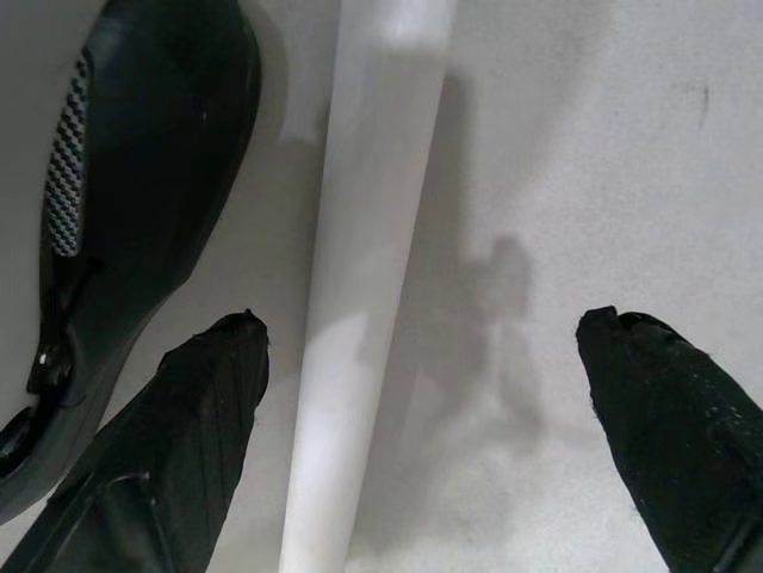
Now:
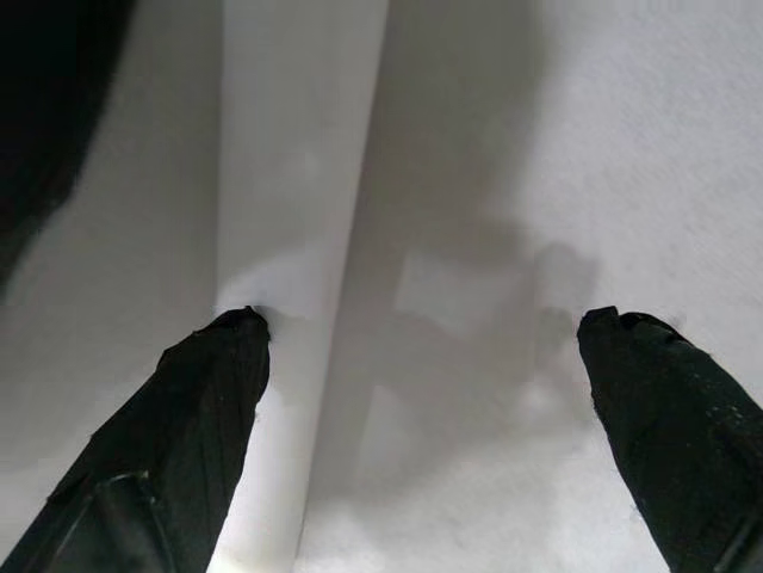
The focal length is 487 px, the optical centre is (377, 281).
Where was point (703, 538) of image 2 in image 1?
on the gripper
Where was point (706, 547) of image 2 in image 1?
on the gripper
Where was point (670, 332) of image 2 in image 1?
on the gripper
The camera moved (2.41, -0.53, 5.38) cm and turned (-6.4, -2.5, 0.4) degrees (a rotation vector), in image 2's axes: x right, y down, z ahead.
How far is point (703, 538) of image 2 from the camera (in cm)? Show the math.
Match in image 1: it moves with the camera, so can't triangulate
Depth ≈ 6.6 cm
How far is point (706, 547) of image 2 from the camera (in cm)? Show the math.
Match in image 1: it moves with the camera, so can't triangulate
Depth ≈ 6.6 cm
